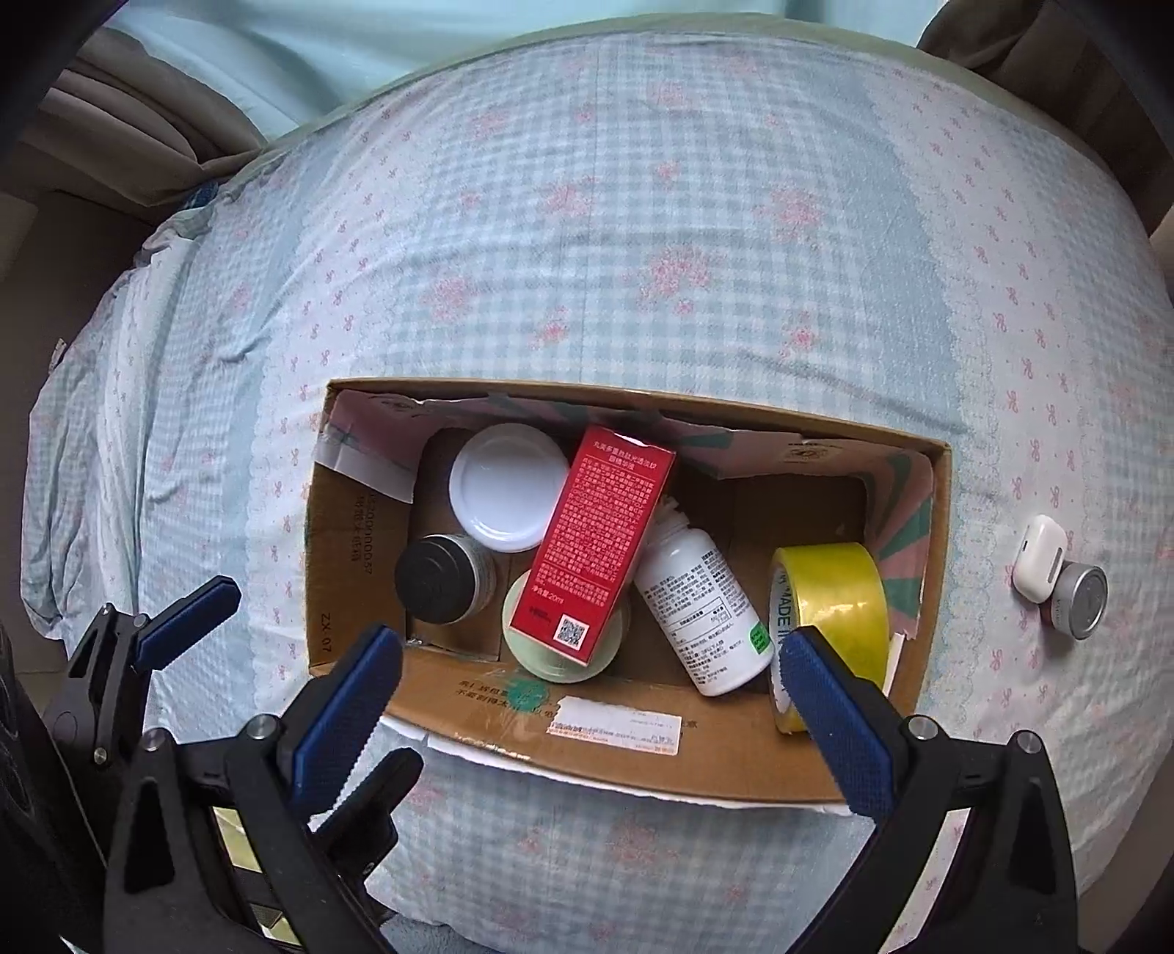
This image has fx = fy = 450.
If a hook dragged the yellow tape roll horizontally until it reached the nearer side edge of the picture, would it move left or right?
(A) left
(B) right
B
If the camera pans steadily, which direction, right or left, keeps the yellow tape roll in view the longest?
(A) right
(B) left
A
